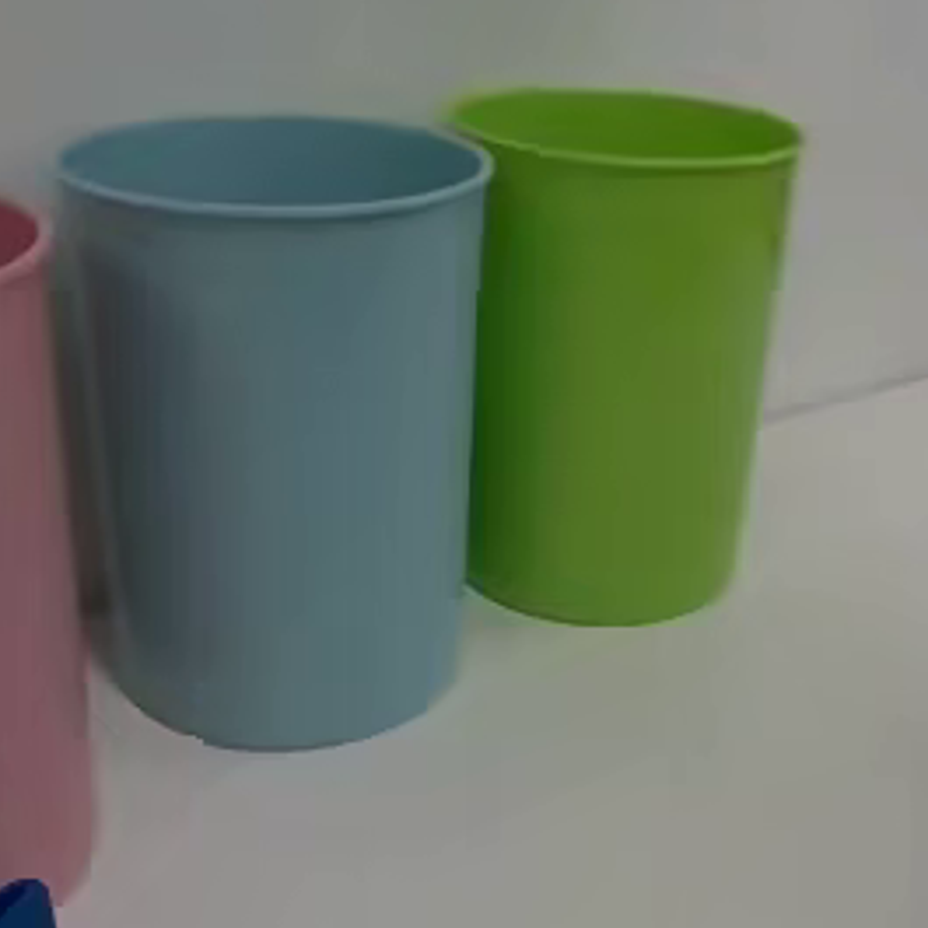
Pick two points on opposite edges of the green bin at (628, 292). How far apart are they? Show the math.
True span ~ 26.1 cm
Edges: (625, 96), (625, 621)
Span in the image = 621 - 96 = 525 px
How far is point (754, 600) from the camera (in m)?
0.686
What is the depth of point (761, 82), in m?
0.771
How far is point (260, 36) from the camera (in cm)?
58.5
